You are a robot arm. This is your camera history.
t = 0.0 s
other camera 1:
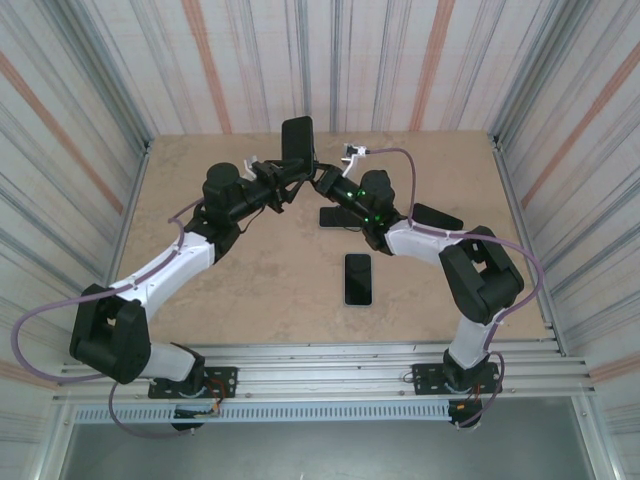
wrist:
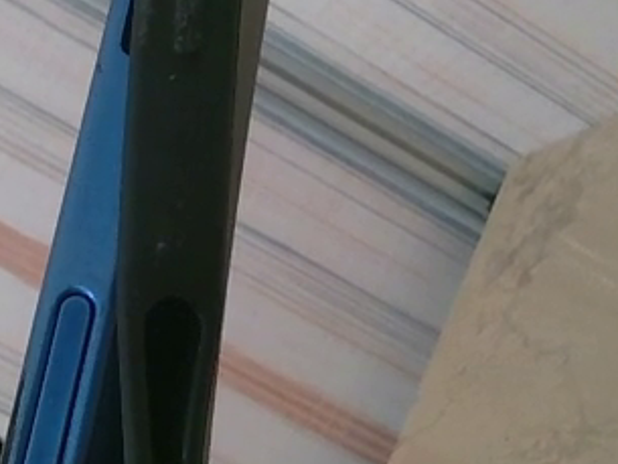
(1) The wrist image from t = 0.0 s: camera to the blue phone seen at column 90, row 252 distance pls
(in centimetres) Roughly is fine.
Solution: ~8 cm
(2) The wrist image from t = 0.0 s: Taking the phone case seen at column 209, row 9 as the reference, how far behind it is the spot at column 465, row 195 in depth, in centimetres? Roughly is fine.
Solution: ~71 cm
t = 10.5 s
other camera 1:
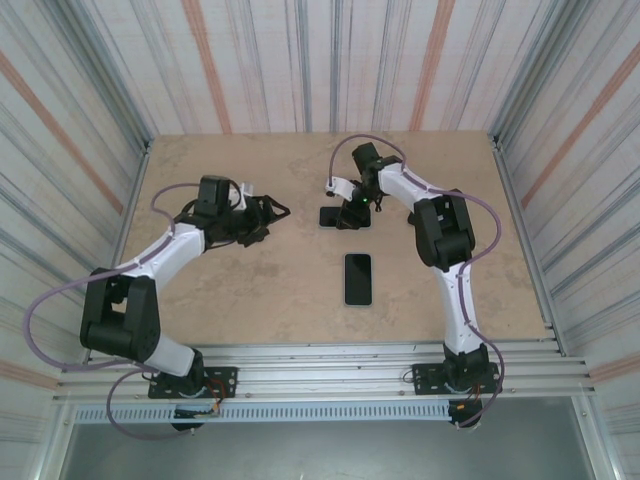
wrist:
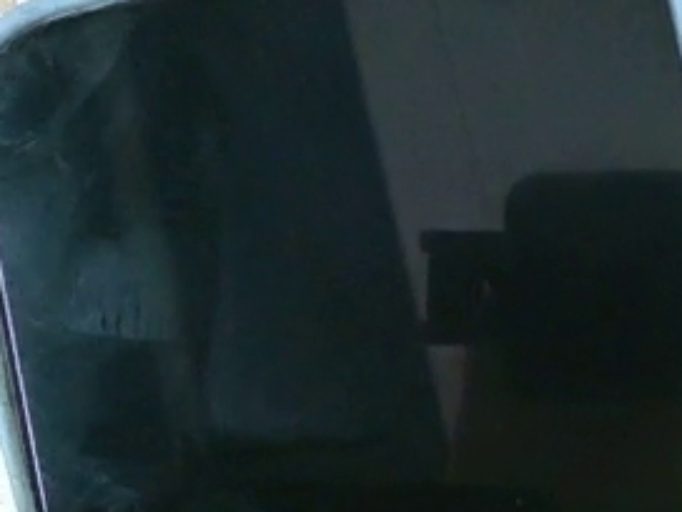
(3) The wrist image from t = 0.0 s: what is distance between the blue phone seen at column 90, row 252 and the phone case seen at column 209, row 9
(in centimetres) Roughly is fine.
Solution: ~3 cm
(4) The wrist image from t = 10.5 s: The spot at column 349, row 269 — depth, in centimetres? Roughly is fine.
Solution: ~10 cm
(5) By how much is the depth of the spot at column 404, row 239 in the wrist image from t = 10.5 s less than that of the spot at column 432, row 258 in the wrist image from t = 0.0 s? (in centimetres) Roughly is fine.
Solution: 67 cm
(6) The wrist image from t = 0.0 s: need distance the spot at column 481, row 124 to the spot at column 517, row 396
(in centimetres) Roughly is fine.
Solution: ~26 cm
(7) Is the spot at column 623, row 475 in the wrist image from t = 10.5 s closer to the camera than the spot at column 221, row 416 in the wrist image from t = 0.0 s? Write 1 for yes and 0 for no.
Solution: 1
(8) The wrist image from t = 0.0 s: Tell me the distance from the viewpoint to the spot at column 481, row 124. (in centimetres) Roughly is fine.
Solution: ~72 cm
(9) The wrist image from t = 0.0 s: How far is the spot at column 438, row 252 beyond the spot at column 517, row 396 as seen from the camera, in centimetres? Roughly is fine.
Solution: ~22 cm
